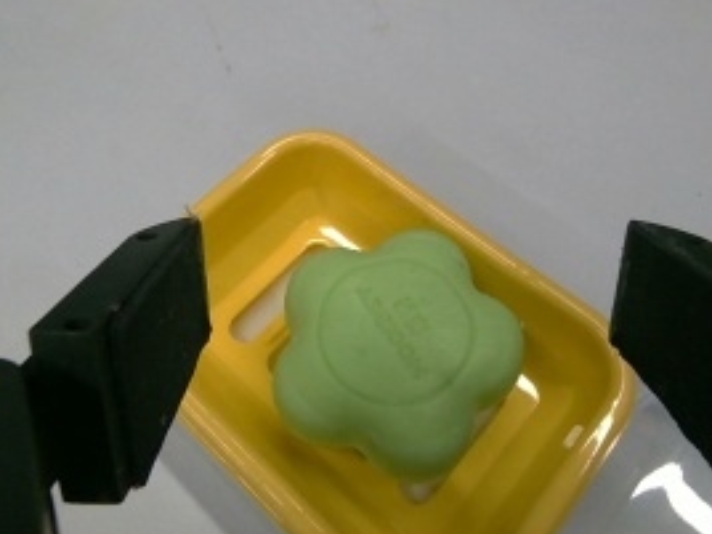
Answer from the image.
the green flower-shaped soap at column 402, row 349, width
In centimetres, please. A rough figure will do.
6
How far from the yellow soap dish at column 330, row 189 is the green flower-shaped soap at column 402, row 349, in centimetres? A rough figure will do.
7
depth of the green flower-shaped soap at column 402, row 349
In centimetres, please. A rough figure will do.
14
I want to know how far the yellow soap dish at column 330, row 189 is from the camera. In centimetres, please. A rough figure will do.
19
